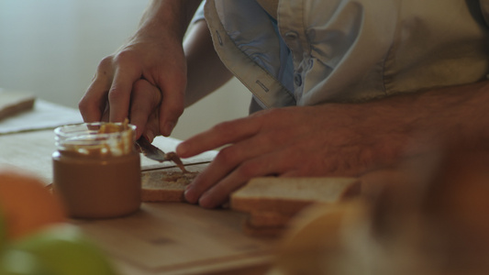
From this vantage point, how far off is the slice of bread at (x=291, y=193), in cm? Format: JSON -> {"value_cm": 81.1}
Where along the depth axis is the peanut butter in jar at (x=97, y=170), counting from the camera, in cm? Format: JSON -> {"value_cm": 86.5}
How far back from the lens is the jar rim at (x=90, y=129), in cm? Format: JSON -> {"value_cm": 95.3}
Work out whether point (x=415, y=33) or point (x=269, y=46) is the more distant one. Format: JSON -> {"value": "point (x=269, y=46)"}
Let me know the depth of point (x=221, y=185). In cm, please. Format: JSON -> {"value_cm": 91.3}
